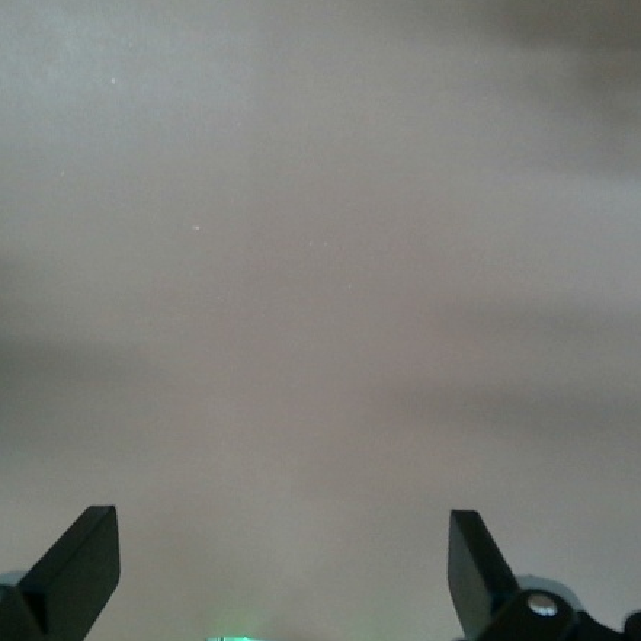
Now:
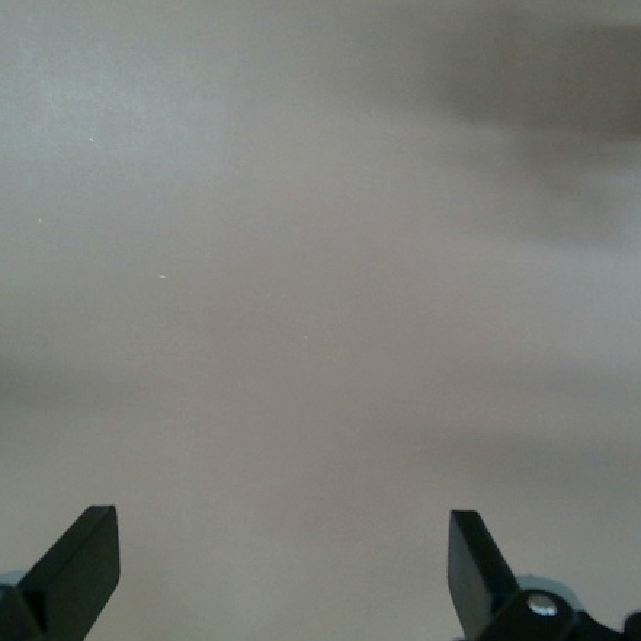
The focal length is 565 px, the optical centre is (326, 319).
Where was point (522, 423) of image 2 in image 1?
[576, 368]
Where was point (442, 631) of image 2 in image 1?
hidden
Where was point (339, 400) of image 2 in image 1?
[386, 350]
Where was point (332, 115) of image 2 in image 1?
[374, 43]
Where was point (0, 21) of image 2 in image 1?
out of view
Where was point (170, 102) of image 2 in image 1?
[197, 35]
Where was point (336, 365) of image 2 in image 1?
[382, 314]
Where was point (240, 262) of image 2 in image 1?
[279, 209]
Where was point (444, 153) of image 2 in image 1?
[496, 81]
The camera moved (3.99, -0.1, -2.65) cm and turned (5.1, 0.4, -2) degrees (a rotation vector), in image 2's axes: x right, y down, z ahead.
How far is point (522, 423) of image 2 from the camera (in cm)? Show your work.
In image 1: (576, 368)
Lens distortion: small
Without the rotation = (576, 368) rotated by (-5.1, -0.4, 2) degrees = (572, 428)
Shift in x = 572 - 522 = 50 px
Pixels from centre = 572 - 326 = 246 px
Depth = (focal length · move right - pixels from centre · move ahead) / shift = (565 · 3.99 - 246 · (-2.65)) / 50 = (2254.35 - (-651.9)) / 50 = 2906.25 / 50 = 58.1 cm
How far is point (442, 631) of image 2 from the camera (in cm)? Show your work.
In image 1: hidden, so can't triangulate
Depth by eye ≈ 61.8 cm
